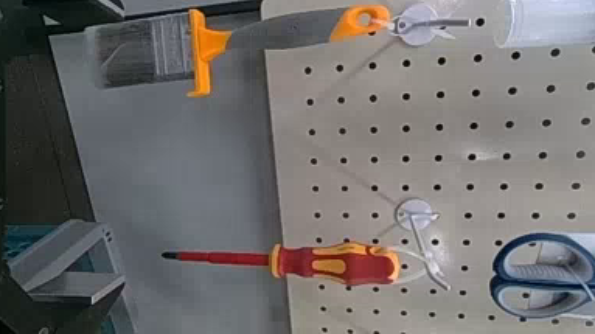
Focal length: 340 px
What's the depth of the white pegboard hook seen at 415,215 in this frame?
0.323 m from the camera.

